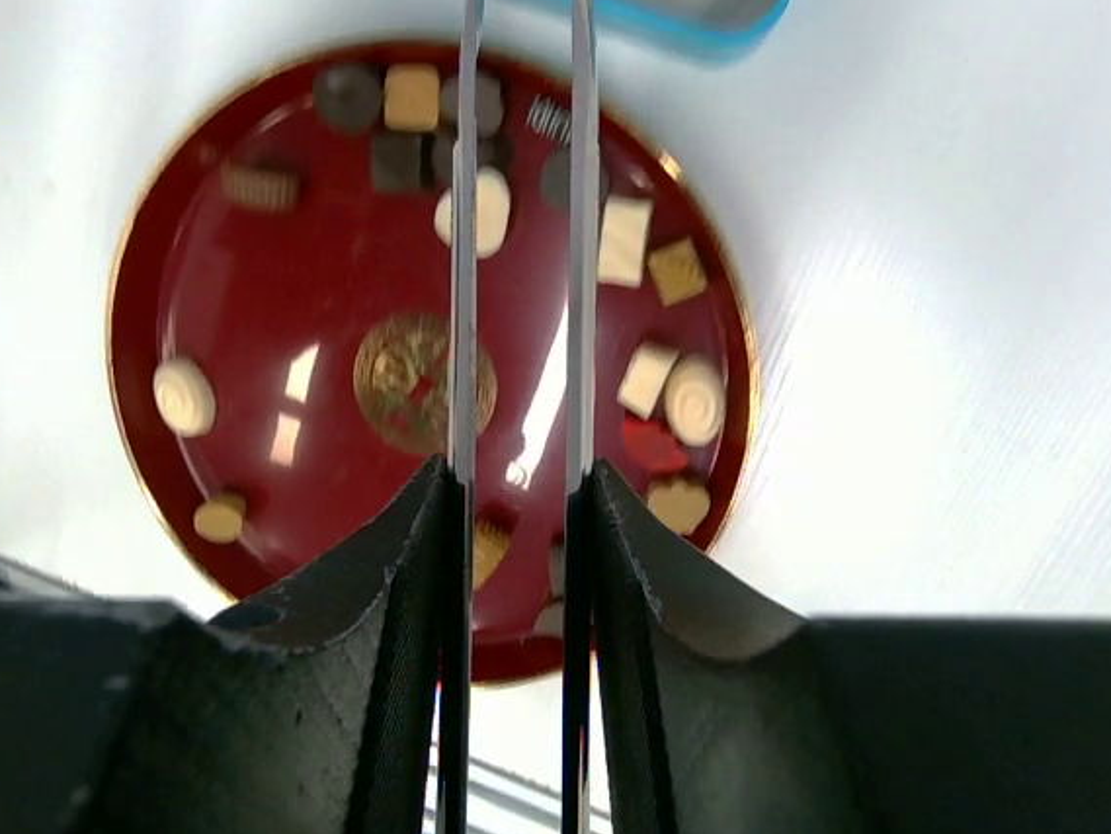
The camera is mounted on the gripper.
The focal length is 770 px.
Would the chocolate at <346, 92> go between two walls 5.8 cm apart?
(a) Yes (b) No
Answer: (a)
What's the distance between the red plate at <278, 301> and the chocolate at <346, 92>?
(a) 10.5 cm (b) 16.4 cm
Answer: (a)
